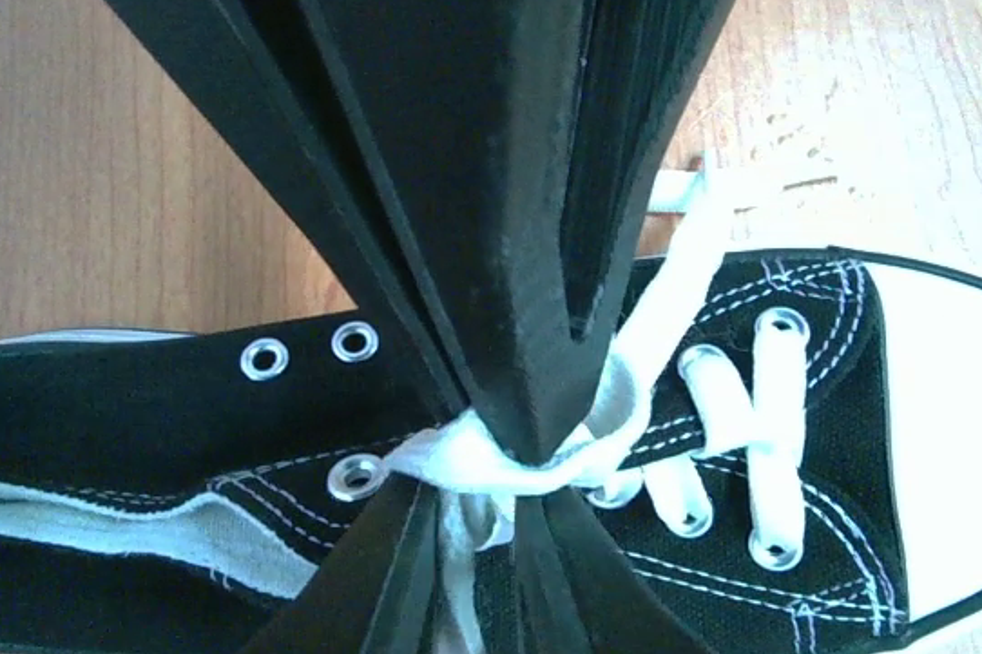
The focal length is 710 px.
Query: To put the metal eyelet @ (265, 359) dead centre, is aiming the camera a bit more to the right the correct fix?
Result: No
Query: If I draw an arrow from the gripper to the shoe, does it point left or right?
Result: Left
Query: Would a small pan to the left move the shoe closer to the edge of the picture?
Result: No
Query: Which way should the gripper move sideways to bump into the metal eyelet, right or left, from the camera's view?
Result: Left
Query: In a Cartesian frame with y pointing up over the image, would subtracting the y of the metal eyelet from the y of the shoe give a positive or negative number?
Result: Negative
